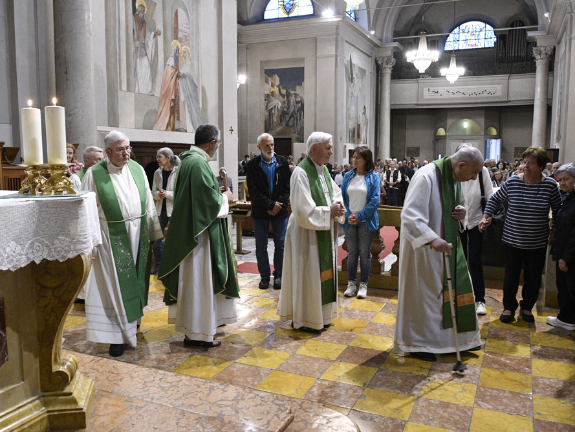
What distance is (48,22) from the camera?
739cm

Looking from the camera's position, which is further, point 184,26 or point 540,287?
point 184,26

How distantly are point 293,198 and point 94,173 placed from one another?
1.59 m

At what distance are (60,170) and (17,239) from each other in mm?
405

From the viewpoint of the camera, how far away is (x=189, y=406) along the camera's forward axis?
103 inches

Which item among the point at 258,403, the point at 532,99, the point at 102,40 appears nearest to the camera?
the point at 258,403

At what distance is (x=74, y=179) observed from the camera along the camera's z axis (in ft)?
15.9

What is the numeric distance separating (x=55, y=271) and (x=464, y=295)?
111 inches

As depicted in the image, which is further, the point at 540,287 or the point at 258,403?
the point at 540,287

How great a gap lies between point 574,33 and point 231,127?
8.83 m

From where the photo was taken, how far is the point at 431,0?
2430 centimetres

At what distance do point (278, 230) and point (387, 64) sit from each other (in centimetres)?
1905

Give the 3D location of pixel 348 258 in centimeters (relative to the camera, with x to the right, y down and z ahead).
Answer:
(68, 47, 574)

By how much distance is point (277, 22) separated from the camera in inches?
713

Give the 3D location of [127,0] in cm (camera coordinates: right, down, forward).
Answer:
(-269, -361, 870)

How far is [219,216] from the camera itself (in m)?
4.00

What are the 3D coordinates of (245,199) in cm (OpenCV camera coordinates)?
(-95, -37, 1174)

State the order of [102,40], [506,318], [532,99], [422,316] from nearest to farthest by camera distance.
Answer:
[422,316], [506,318], [102,40], [532,99]

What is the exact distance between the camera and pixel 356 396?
325cm

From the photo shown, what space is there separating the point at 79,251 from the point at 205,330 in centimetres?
199

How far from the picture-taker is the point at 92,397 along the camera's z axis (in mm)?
2542

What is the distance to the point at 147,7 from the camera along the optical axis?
9303 millimetres

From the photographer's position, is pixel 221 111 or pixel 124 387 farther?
pixel 221 111
